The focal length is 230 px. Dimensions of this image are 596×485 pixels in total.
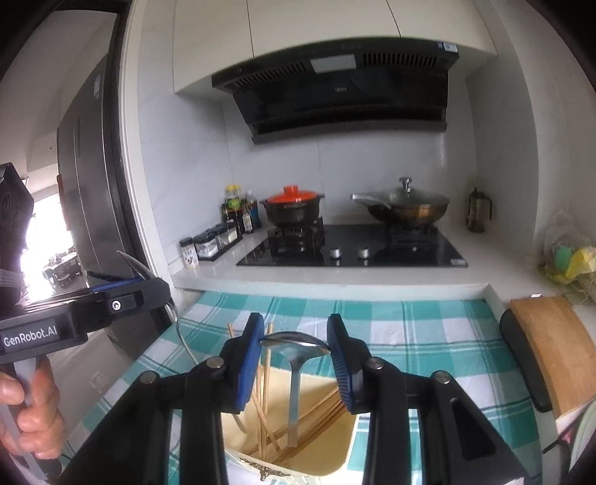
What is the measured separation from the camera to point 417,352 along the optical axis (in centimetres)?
39.0

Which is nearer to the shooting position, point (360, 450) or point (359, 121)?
point (360, 450)

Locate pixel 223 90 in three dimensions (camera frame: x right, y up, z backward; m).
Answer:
(-0.280, 0.664, -0.698)

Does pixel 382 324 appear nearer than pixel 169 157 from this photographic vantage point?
Yes

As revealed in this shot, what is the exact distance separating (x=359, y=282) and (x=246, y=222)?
0.716 metres

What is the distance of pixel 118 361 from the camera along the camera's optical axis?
134.6cm

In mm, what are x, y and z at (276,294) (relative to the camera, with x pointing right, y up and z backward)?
(-51, -104, -650)

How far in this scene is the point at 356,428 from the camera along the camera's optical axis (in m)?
0.183

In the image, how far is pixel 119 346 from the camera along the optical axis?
150.1 cm

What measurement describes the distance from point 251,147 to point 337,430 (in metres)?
1.192

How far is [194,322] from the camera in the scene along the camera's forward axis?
59.4 centimetres

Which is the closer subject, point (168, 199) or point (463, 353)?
point (463, 353)

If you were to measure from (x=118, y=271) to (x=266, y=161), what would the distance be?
3.003 ft

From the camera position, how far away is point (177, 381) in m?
0.069

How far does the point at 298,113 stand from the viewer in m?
0.828

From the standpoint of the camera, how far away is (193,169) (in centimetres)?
86.8

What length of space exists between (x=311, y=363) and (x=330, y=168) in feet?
2.881
